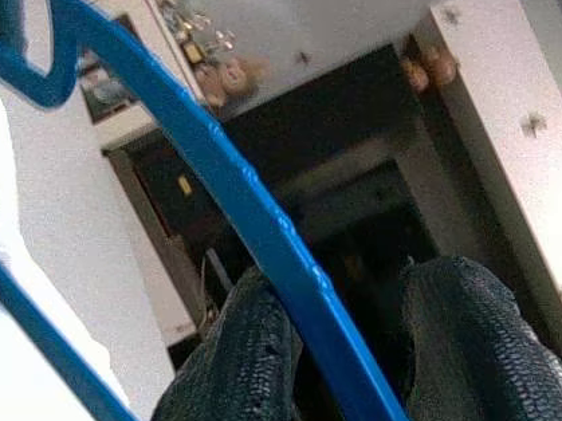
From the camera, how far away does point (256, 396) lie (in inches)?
2.48

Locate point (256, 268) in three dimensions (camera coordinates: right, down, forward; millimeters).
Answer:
(-4, 9, 87)

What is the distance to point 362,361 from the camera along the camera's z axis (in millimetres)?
71

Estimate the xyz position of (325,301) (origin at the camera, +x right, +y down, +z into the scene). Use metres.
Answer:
(0.006, 0.012, 0.073)

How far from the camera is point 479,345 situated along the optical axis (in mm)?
66

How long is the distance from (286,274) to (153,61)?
44 mm

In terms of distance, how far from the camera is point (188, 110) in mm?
90

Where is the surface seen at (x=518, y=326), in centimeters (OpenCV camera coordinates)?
(3.1, 1.5, 6.8)

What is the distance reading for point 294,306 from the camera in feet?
0.250

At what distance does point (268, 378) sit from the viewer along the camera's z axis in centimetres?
6.6

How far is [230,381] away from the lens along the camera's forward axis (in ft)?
0.212

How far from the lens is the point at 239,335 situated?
7.2 centimetres

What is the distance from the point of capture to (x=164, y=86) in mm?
91
